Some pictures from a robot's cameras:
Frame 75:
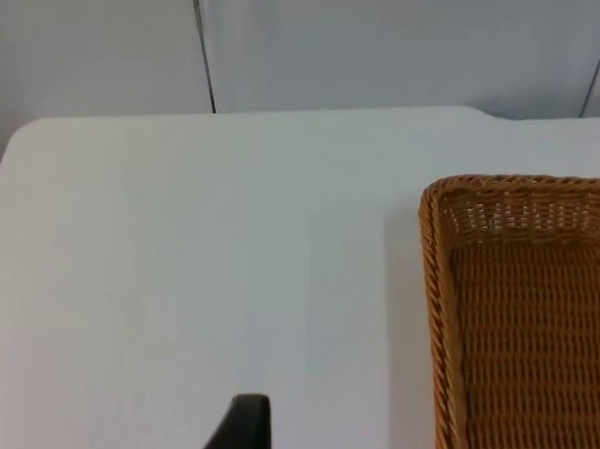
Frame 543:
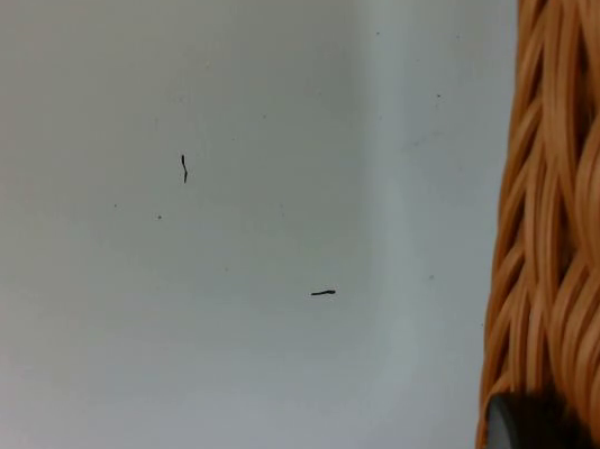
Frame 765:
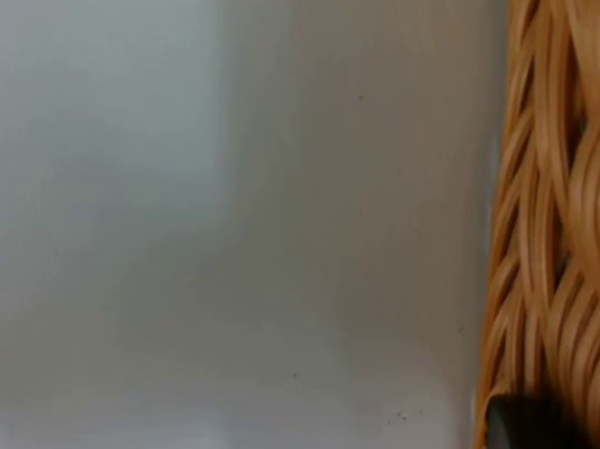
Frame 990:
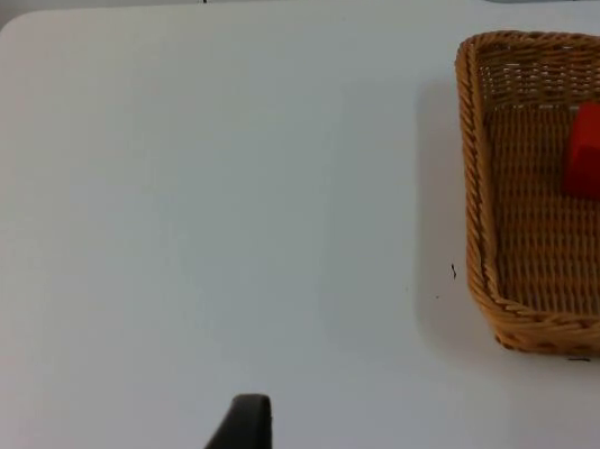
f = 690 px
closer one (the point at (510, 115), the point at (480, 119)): The point at (480, 119)
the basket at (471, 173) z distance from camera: 46.7 cm
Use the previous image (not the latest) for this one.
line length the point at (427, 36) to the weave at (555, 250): 4.5 cm
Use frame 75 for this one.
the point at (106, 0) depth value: 63.7 cm
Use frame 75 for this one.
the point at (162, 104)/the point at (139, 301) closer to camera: The point at (139, 301)
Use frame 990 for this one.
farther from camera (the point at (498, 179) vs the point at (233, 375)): The point at (498, 179)
